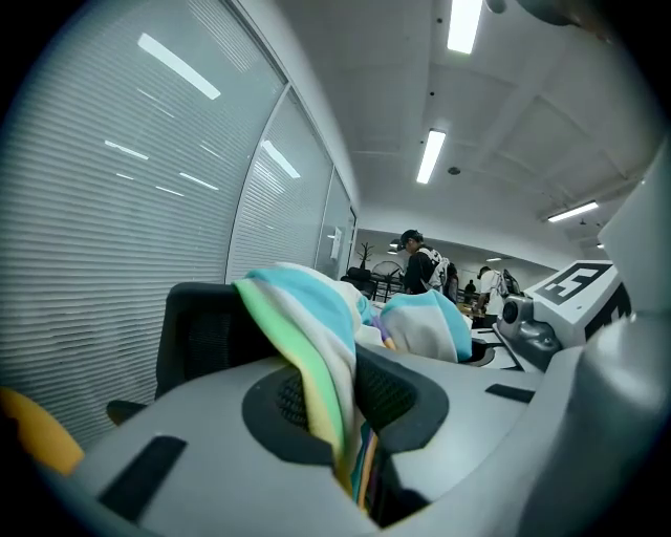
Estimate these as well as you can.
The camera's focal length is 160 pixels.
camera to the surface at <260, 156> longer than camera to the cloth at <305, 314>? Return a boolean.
True
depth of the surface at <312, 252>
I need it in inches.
63.3 in.
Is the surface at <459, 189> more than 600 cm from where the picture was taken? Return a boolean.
False
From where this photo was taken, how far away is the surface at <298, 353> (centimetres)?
8.4 cm.
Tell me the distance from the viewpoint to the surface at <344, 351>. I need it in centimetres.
9.3 cm.
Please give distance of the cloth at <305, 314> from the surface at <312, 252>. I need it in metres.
1.543 m.
